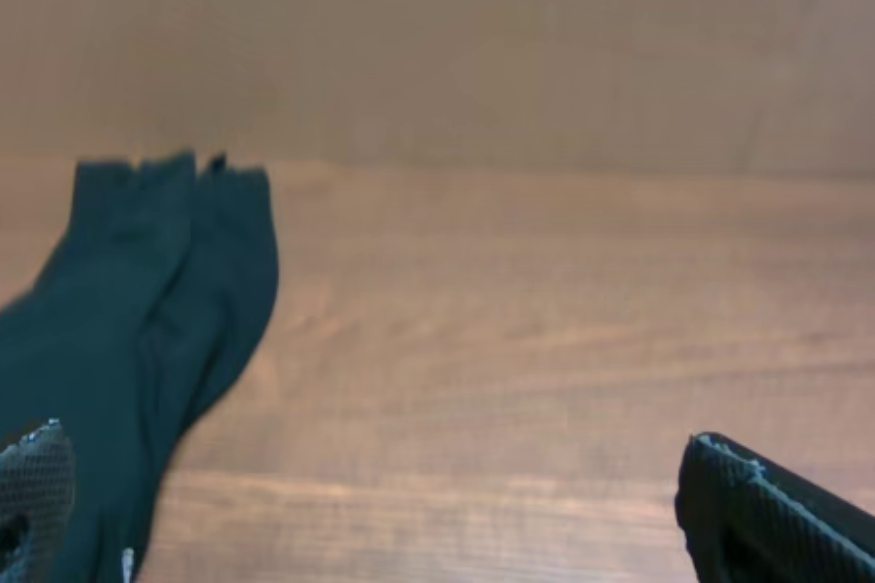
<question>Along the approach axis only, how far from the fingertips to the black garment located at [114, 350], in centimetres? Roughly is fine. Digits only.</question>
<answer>20</answer>
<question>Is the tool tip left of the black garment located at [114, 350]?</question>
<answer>No</answer>
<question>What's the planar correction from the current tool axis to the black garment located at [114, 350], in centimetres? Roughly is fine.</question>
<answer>left by 14, down by 13</answer>
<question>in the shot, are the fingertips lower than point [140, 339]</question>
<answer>Yes</answer>
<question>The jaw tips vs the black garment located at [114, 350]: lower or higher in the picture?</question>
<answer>Lower</answer>
